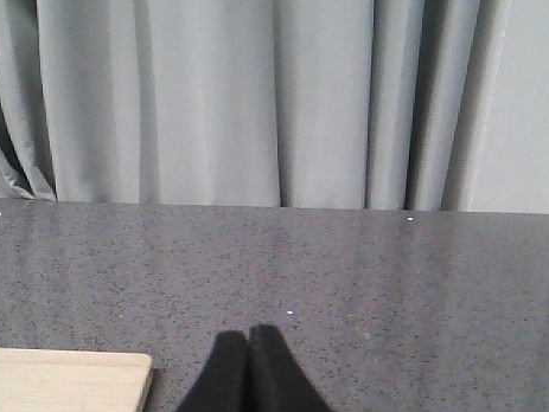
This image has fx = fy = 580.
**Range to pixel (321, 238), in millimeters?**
approximately 680mm

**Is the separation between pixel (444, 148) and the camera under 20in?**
no

